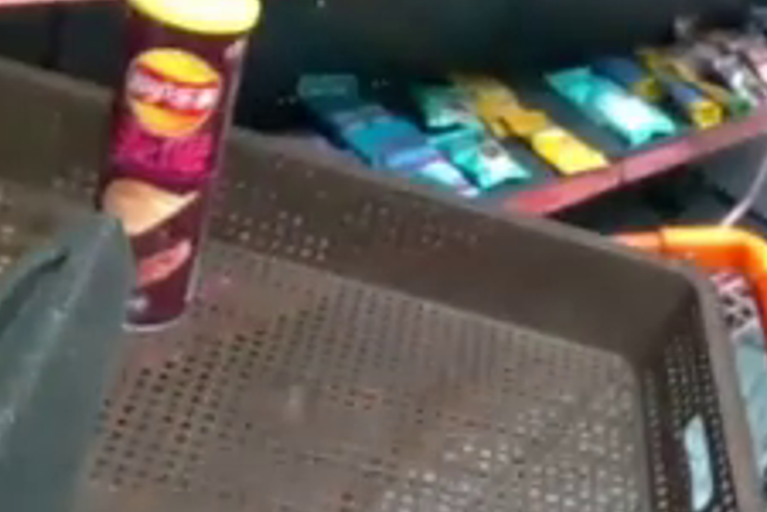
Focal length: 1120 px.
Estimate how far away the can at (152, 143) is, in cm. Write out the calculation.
Physical size ~ 5.6 cm
Edges: (111, 138), (219, 151)
Size in pixels = sqrt((219 - 111)**2 + (151 - 138)**2) = 109 px
Distance = focal length * physical size / size in pixels = 1120 * 5.6 / 109 = 57.5 cm
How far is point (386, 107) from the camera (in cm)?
131.7
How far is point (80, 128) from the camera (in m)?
0.709
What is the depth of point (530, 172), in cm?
131.6
